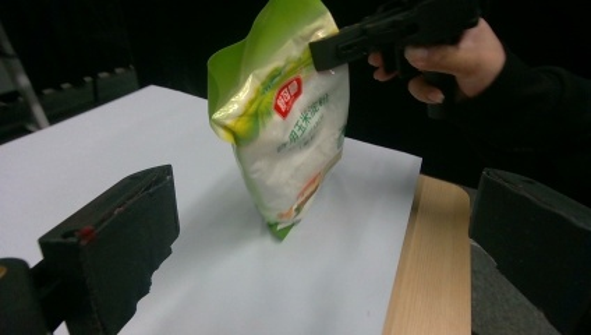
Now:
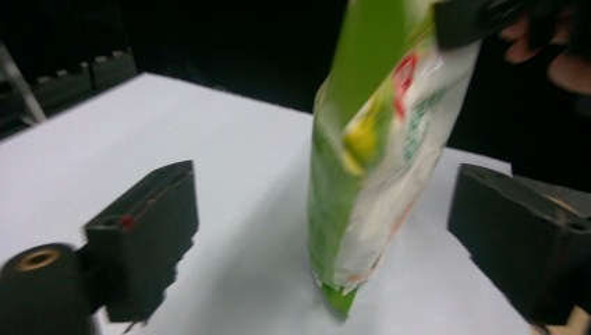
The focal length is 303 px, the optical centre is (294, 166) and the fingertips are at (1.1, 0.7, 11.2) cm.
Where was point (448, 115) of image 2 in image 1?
[339, 110]
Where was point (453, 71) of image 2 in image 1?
[329, 84]
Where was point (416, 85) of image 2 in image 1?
[305, 94]
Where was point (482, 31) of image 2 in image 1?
[340, 60]
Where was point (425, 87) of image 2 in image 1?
[312, 94]
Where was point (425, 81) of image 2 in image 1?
[312, 91]
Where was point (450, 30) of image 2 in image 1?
[321, 58]
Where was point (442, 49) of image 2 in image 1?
[318, 71]
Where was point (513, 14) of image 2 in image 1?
[358, 50]
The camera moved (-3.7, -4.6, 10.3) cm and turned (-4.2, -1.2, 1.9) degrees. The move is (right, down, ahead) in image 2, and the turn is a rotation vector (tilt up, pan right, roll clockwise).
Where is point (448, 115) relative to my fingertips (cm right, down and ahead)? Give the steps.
Same point in image 1: (339, 110)
Lens distortion: small
Without the rotation = (339, 110) rotated by (4.2, 1.2, -1.9) degrees = (344, 85)
Shift in x = 344 - 448 = -104 px
Pixels from centre = 344 - 294 = 50 px
Depth = (focal length * move right - pixels from centre * move ahead) / shift = (303 * (-3.7) - 50 * 10.3) / (-104) = (-1121.1 - 515) / (-104) = -1636.1 / (-104) = 15.7 cm
Right of the camera = (x - centre x) * depth / focal length = (448 - 294) * 15.7 / 303 = 8.0 cm
Down from the camera = (y - centre y) * depth / focal length = (115 - 166) * 15.7 / 303 = -2.6 cm
From the fingertips = (right, down, depth) - fingertips = (8.0, -2.6, 15.7) - (1.1, 0.7, 11.2) = (6.9, -3.3, 4.5) cm
Would closing now pinch that exact spot? no
